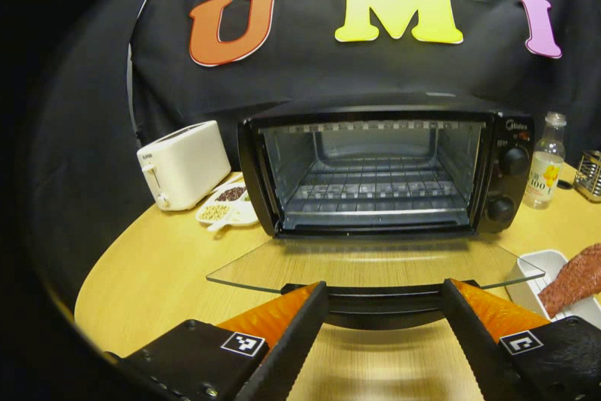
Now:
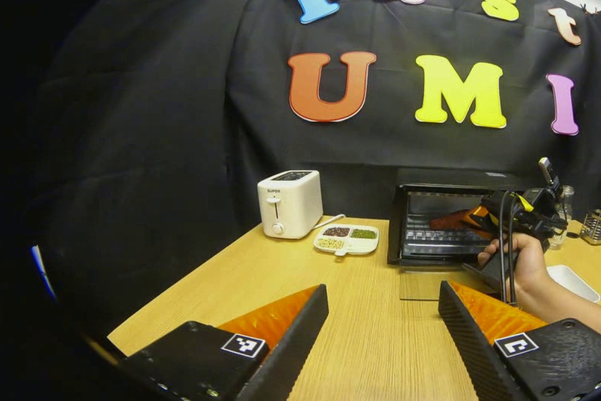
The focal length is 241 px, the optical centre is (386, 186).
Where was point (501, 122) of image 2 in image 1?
[456, 37]
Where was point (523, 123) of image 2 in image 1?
[487, 39]
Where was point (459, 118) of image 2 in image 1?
[395, 33]
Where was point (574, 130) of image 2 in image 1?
[556, 53]
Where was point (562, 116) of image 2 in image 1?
[538, 36]
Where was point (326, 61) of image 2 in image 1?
[229, 2]
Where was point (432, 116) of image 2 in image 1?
[357, 34]
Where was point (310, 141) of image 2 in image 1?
[211, 89]
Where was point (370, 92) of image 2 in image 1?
[276, 20]
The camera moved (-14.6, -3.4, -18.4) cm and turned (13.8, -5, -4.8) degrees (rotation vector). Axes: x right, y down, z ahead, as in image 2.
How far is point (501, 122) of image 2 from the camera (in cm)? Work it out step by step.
Same point in image 1: (456, 37)
Lens distortion: too large to triangulate
Depth by eye ≈ 74.4 cm
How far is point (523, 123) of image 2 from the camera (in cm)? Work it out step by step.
Same point in image 1: (487, 39)
Lens distortion: too large to triangulate
Depth by eye ≈ 73.4 cm
